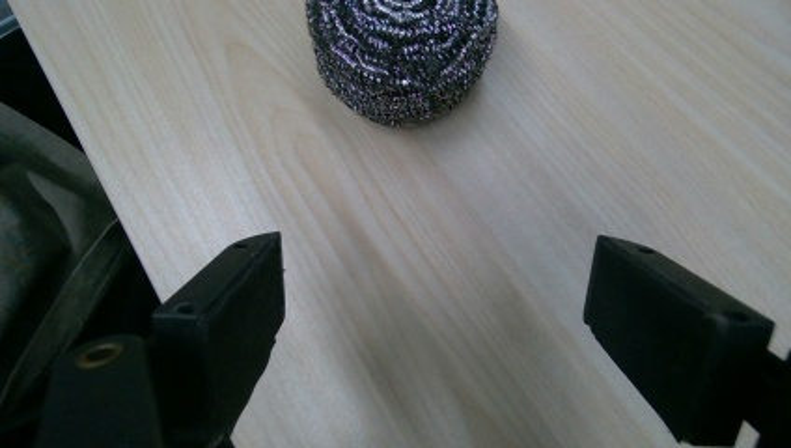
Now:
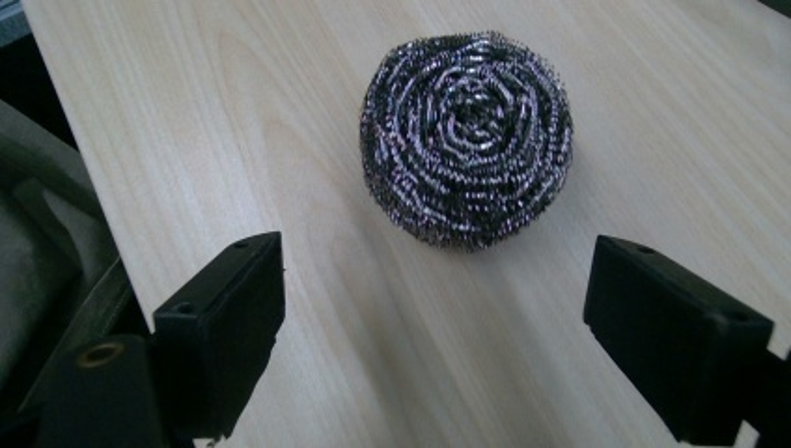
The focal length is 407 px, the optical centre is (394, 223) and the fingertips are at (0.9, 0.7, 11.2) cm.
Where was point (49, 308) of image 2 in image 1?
[38, 278]
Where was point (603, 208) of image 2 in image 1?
[544, 82]
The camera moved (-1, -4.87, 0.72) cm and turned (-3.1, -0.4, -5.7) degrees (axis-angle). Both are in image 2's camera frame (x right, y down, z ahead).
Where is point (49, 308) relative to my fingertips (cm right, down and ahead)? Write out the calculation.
In image 1: (38, 278)
Lens distortion: small
With the camera's turn undone = (38, 278) rotated by (3.1, 0.4, 5.7) degrees = (42, 220)
Shift in y = 220 − 308 = -88 px
Pixels from centre = 220 − 223 = -3 px
Depth = (focal length × move down − pixels from centre × move ahead) / shift = (407 × (-4.87) − (-3) × 0.72) / (-88) = (-1982.09 − (-2.16)) / (-88) = -1979.93 / (-88) = 22.5 cm
Right of the camera ≈ -19.3 cm
Down from the camera ≈ 4.8 cm
Offset = (right, down, depth) − fingertips = (-19.3, 4.8, 22.5) − (0.9, 0.7, 11.2) = (-20.2, 4.1, 11.3) cm
Between the fingers? no
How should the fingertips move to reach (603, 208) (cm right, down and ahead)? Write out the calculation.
In image 1: (544, 82)
Lens distortion: small
With the camera's turn undone = (544, 82) rotated by (3.1, 0.4, 5.7) degrees = (565, 73)
Shift in y = 73 − 208 = -135 px
Pixels from centre = 73 − 223 = -150 px
Depth = (focal length × move down − pixels from centre × move ahead) / shift = (407 × (-4.87) − (-150) × 0.72) / (-135) = (-1982.09 − (-108)) / (-135) = -1874.09 / (-135) = 13.9 cm
Right of the camera = (x − centre x) × depth / focal length = (603 − 394) × 13.9 / 407 = 7.1 cm
Down from the camera = (y − centre y) × depth / focal length = (208 − 223) × 13.9 / 407 = -0.5 cm
Offset = (right, down, depth) − fingertips = (7.1, -0.5, 13.9) − (0.9, 0.7, 11.2) = (6.2, -1.2, 2.7) cm
Between the fingers? no
